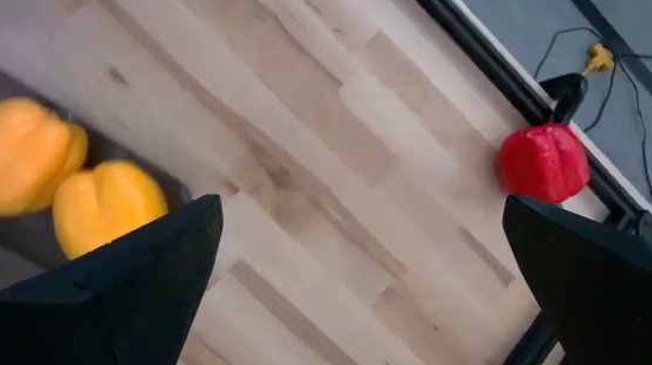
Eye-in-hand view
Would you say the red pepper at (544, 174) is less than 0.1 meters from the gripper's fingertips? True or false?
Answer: False.
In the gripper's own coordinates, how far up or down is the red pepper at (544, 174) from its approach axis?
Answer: 0.092 meters down.
